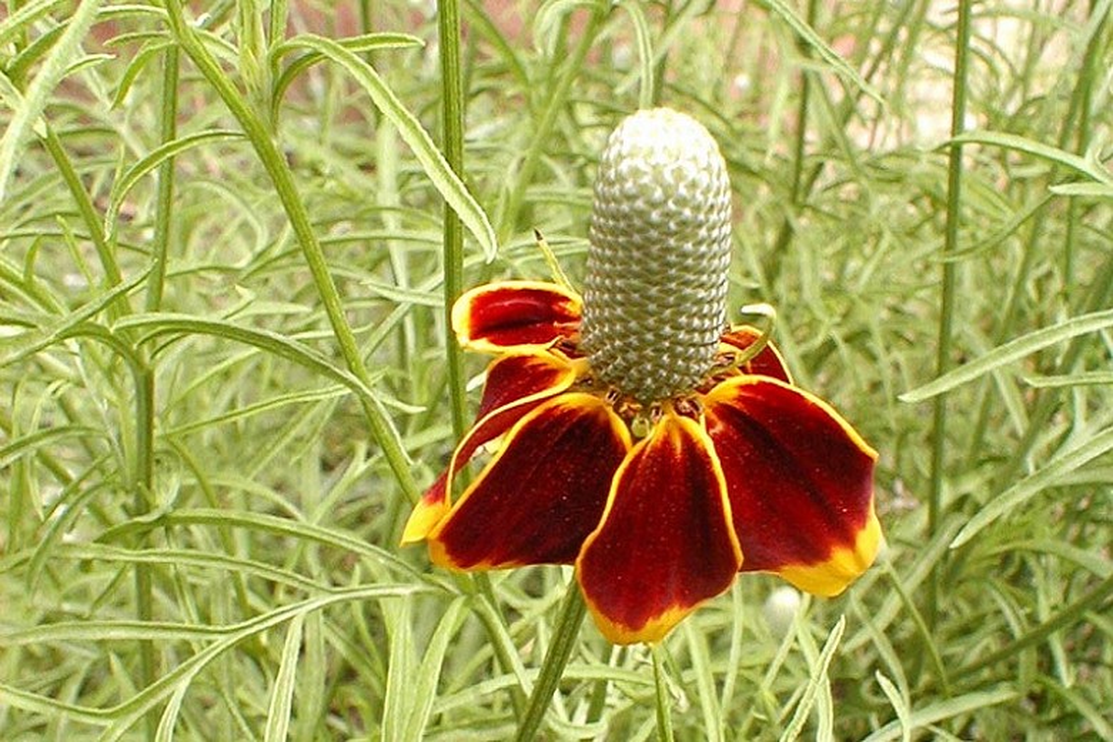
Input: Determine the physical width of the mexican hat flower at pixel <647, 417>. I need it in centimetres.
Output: 4.9 cm
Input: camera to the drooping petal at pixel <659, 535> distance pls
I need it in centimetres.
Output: 21.2 cm
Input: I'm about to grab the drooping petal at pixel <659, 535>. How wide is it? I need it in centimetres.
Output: 1.4 cm
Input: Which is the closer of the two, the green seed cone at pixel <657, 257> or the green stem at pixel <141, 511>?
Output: the green seed cone
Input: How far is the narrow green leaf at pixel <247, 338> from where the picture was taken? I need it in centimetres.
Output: 22.8 cm
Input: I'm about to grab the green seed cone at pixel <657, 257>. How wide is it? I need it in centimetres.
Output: 1.4 cm
